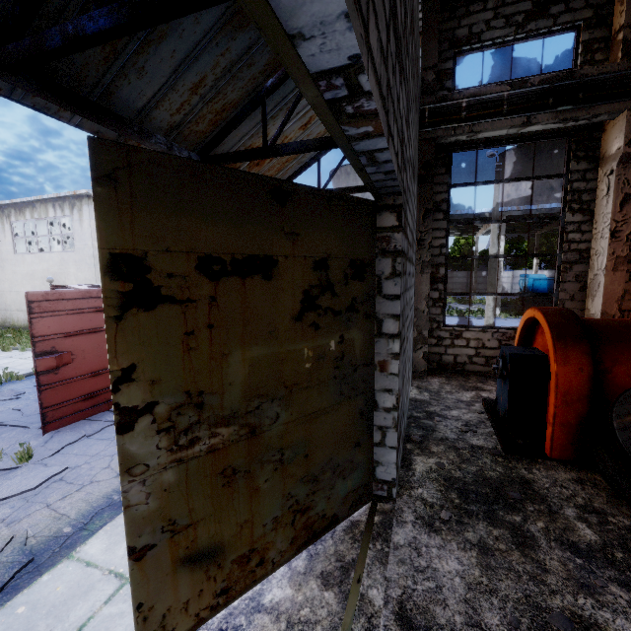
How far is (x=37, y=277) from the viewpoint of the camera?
64.6ft

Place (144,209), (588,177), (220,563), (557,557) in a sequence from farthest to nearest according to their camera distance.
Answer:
(588,177), (557,557), (220,563), (144,209)

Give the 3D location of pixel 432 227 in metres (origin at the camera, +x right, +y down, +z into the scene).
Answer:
(3.46, -2.61, 9.34)

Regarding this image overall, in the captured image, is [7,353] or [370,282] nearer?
[370,282]

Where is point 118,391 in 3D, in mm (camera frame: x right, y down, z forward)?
(-1342, 521, 2152)

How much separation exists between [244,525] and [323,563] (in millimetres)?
1159

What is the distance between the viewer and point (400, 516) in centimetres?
396

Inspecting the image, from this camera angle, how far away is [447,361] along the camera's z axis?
9.66m

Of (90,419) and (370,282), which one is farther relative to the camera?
(90,419)

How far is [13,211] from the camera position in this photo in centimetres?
1969

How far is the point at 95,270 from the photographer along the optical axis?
18.1m

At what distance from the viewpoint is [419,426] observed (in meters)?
6.28

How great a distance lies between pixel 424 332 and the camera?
901cm

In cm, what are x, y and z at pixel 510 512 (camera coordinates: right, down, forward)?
(252, 254, 408)

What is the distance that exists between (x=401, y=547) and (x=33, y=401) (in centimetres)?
1028

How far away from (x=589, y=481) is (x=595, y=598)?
7.12 feet

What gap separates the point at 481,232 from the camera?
108 feet

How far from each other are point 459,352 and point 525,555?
6590 millimetres

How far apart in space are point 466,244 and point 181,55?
2246 inches

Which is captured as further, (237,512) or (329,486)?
(329,486)

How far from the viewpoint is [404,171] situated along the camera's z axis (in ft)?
12.5

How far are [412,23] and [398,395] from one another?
510 cm

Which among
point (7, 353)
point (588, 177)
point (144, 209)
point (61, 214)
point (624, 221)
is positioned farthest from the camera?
point (61, 214)
